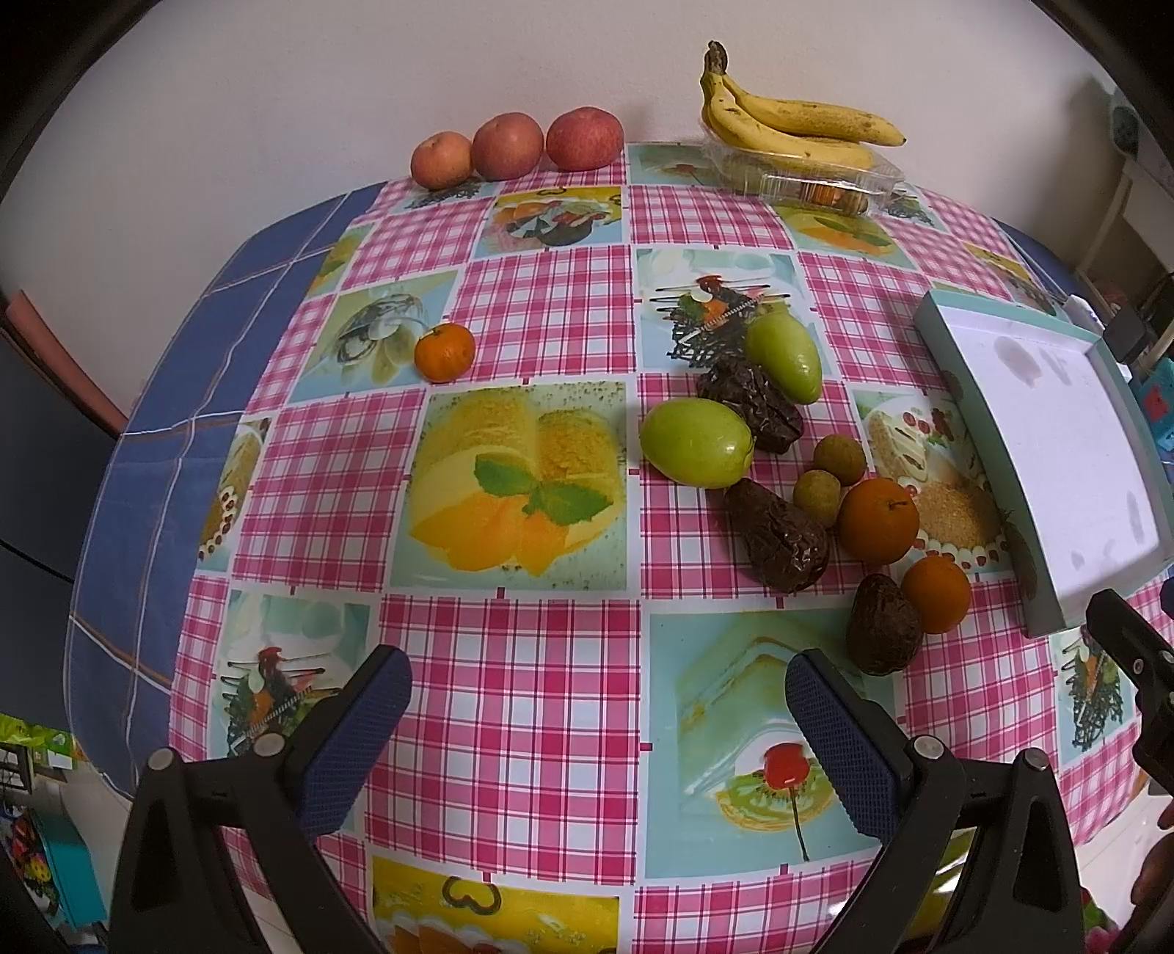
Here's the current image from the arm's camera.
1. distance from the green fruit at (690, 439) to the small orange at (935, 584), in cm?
They're about 12.6 centimetres apart.
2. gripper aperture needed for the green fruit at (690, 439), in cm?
Just about 5.0 centimetres.
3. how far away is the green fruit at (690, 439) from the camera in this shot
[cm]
Close to 18.2 centimetres.
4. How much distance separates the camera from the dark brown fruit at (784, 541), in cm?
Its depth is about 16.5 centimetres.
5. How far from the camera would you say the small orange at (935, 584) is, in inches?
The small orange at (935, 584) sits about 5.9 inches away.
